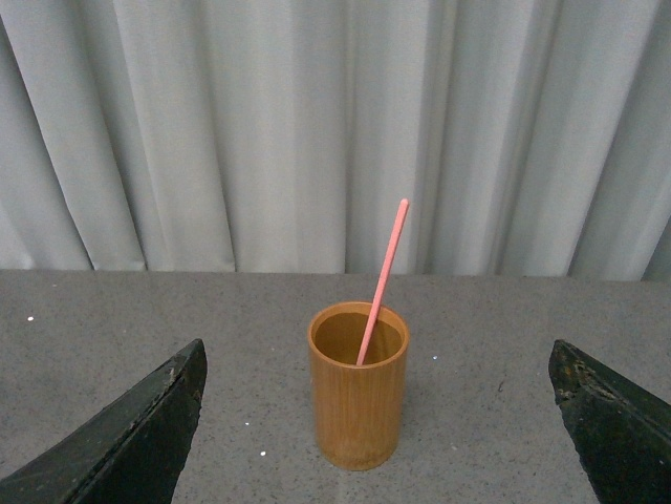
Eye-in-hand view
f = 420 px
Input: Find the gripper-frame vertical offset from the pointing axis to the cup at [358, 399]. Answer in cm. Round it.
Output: down by 19
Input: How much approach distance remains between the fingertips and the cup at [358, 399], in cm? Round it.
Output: 15
